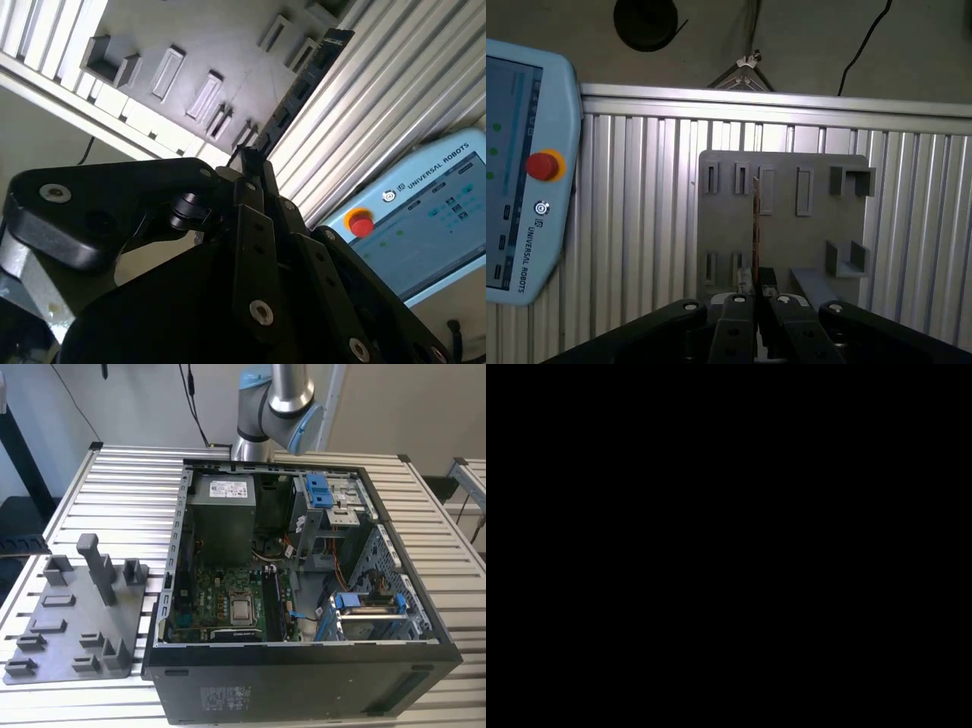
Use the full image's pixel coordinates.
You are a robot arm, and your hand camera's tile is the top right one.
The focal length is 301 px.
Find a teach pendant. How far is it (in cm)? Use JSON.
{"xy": [521, 174], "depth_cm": 33.7}
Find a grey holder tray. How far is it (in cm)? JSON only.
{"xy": [729, 220], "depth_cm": 36.7}
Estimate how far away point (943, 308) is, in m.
0.388
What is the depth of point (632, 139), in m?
0.365
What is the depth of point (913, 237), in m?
0.381
